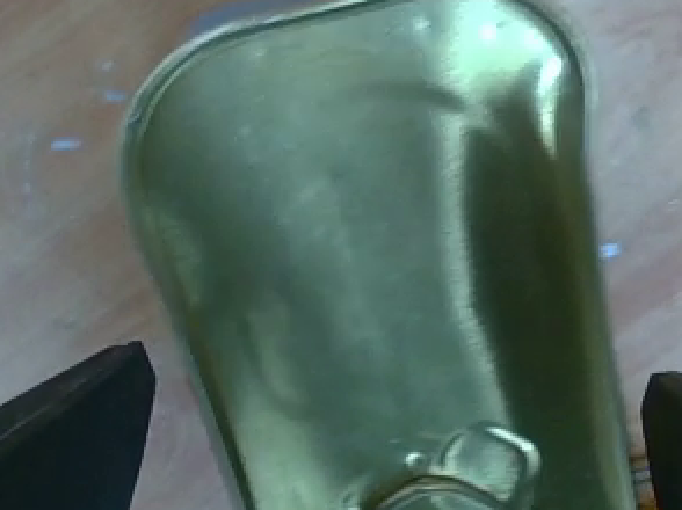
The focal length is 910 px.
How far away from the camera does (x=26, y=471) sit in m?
0.10

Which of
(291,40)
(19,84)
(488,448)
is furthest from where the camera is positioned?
(19,84)

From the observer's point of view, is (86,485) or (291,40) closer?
(291,40)

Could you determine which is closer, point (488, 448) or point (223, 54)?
point (223, 54)

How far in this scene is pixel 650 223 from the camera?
0.545 ft

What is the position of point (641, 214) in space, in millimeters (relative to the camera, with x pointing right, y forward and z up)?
(56, 165, 8)

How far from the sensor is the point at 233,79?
99mm

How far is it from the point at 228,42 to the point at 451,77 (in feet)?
0.08

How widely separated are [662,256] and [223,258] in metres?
0.10

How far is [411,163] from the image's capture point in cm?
10.4

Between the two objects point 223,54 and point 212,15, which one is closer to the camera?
point 223,54

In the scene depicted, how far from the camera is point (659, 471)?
13.8 centimetres

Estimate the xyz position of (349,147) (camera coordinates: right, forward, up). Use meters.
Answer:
(0.001, 0.103, 0.012)

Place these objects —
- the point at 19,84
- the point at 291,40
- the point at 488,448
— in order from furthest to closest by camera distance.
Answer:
the point at 19,84 > the point at 488,448 > the point at 291,40

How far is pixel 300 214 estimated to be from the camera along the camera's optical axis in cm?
10.5

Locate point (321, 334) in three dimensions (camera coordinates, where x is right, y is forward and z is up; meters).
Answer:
(-0.002, 0.111, -0.010)

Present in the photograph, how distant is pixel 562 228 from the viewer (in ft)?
0.36

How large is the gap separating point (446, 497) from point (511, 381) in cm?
1.9

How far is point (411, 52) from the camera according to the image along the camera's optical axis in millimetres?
99

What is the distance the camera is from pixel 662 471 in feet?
0.45

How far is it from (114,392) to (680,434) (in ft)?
0.27

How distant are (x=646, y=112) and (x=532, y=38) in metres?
0.07

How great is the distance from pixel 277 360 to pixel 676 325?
97 millimetres
